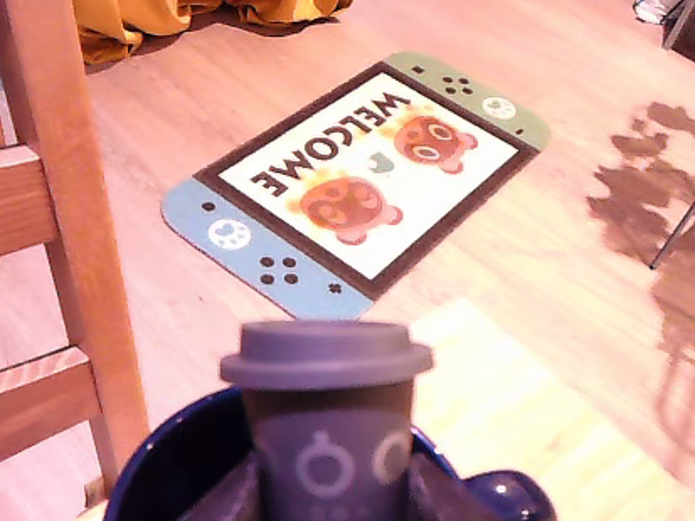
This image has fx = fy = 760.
the grey capsule near (330, 451) camera distance (feet) = 0.4
distance camera to the mat near (366, 180) (feet) = 4.8
depth reading for the surface at (502, 278) (feet) = 4.4
the surface at (396, 204) distance to camera (feet) = 4.7
depth to the surface at (313, 284) (feet) = 4.1
the surface at (684, 143) z-depth (feet) = 5.8
